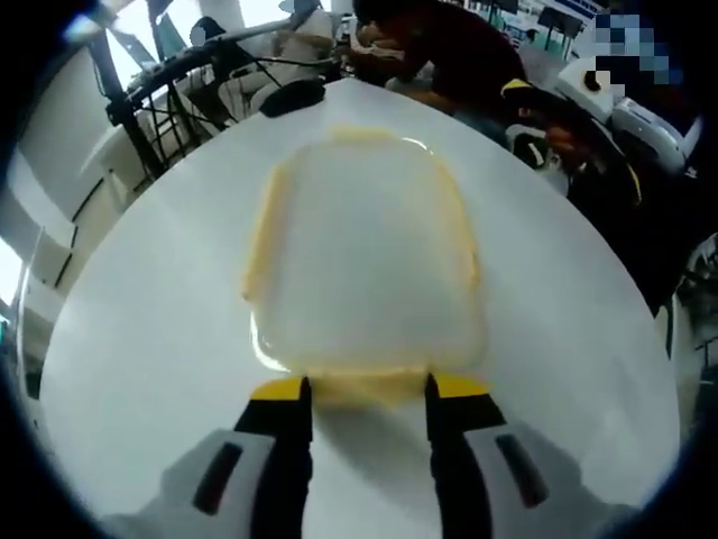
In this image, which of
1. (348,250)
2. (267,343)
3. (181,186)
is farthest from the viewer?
(181,186)

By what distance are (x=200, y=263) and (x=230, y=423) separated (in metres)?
0.124

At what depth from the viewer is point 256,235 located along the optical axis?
6.61 inches

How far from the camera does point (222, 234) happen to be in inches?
6.70

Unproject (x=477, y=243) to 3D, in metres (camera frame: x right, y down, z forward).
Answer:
(0.084, -0.019, 0.161)

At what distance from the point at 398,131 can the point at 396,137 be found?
0.013 metres

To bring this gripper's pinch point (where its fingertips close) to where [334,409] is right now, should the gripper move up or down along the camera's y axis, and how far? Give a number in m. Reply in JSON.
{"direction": "down", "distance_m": 0.028}

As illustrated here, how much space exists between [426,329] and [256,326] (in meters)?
0.106

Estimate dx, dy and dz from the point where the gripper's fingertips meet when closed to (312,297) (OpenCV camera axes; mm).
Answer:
(-30, -33, 21)

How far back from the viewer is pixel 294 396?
0.289 ft

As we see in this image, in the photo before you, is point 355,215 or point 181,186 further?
point 181,186

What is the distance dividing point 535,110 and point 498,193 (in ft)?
0.347

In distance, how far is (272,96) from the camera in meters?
0.244

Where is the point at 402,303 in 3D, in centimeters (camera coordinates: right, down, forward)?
(2.3, 2.1, 14.2)

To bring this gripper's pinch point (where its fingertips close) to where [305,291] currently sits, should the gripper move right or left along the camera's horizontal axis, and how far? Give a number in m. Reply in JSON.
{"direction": "left", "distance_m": 0.035}

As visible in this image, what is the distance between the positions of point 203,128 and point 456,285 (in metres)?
1.785

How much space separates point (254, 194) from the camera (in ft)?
0.617

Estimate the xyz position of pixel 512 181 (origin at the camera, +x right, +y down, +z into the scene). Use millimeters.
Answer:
(149, -88, 193)

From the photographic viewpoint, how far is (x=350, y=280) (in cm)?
15.0

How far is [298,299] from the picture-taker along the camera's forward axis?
145 millimetres

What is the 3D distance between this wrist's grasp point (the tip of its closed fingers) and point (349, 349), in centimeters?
0.9

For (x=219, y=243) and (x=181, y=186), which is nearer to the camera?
(x=219, y=243)

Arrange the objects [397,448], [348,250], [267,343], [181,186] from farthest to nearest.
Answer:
[181,186] > [348,250] > [267,343] > [397,448]

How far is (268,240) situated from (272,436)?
0.442 feet

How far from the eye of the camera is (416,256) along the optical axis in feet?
0.514

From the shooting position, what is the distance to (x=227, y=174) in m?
0.206
